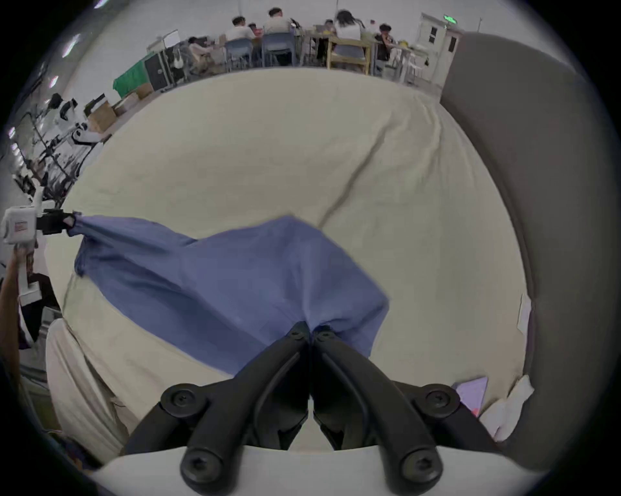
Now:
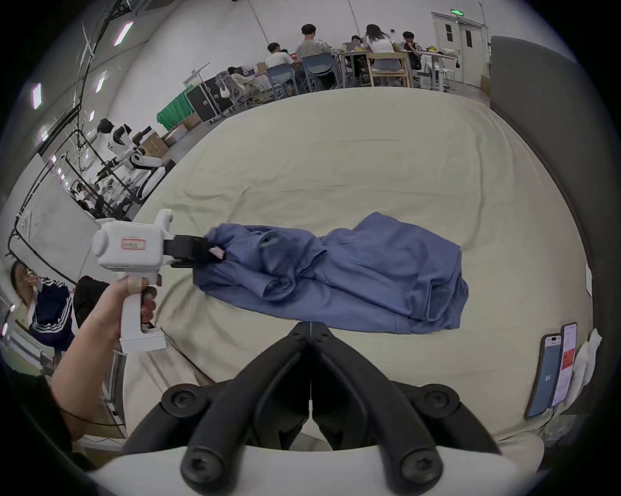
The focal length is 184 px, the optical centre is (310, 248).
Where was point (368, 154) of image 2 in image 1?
[230, 141]
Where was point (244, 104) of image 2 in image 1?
[196, 76]
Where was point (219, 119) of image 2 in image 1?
[170, 89]
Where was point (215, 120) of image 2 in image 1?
[166, 90]
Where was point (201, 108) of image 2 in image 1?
[155, 76]
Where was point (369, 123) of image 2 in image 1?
[260, 105]
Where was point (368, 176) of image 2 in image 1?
[212, 169]
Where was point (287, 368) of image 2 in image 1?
on the gripper
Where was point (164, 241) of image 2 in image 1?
moved
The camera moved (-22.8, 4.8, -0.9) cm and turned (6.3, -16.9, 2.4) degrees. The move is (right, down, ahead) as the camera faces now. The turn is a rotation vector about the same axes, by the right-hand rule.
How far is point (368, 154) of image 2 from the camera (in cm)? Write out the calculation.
In image 1: (230, 141)
Lens distortion: too large to triangulate
Depth: about 41.9 cm
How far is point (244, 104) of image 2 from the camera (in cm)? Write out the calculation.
In image 1: (196, 76)
Lens distortion: too large to triangulate
Depth: about 296.1 cm
